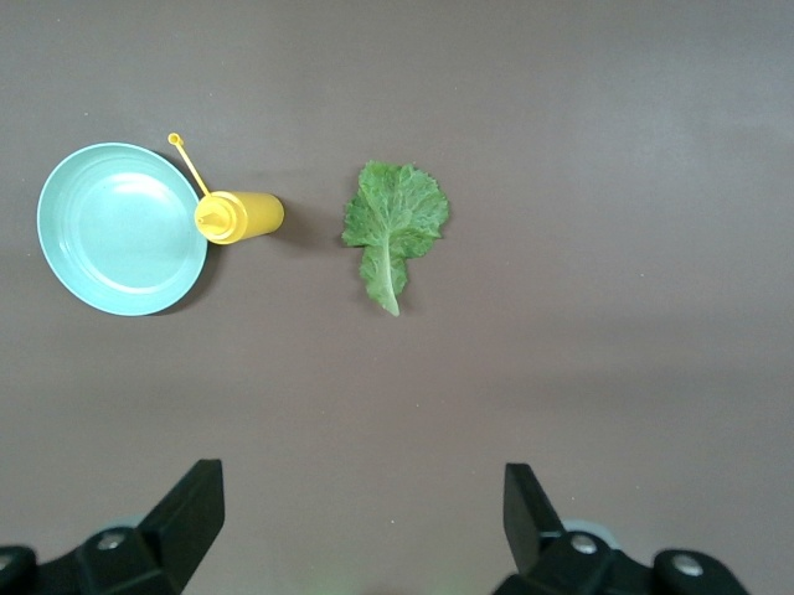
Question: Is the gripper's left side, from the camera's view, the side facing the yellow squeeze bottle at pixel (241, 215)?
[A] no
[B] yes
Answer: [B] yes

Question: Which side of the yellow squeeze bottle at pixel (241, 215) needs a block so the green lettuce leaf at pixel (395, 223) can't slide sideways into it, left or right, from the camera's view?
[A] right
[B] left
Answer: [A] right

